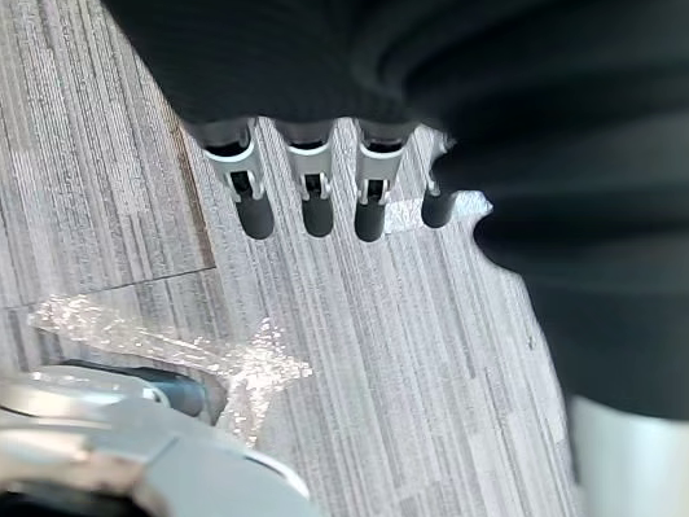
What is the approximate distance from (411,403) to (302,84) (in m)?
0.577

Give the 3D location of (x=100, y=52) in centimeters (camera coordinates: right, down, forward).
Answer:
(-31.1, -26.2, 49.2)

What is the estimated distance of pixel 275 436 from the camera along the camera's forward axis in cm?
51.0

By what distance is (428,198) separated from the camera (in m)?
0.179

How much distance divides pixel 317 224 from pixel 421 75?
0.136 meters

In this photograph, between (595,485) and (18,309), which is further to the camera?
(18,309)

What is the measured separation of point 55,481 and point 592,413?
0.796ft

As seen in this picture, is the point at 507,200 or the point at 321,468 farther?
the point at 321,468

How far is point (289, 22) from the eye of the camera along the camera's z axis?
62mm

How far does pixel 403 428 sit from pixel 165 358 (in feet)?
1.140

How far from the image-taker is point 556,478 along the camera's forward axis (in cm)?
66.8

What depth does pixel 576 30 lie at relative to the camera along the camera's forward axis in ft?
0.152

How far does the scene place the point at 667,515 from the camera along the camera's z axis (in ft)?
0.239

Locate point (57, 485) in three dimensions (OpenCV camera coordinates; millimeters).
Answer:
(-146, 115, 192)

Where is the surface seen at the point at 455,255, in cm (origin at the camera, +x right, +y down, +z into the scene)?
(18.1, -0.4, 65.1)

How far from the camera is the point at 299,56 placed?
0.228 ft

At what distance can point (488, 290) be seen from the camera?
0.664 m

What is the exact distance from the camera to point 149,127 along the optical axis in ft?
1.639

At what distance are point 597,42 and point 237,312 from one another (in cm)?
50.6

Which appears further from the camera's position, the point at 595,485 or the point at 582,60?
the point at 595,485

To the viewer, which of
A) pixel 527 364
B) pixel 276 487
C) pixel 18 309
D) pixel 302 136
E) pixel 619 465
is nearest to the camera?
pixel 619 465

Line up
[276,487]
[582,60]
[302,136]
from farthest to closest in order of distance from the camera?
[276,487] > [302,136] > [582,60]

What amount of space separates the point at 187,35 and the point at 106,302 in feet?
1.563
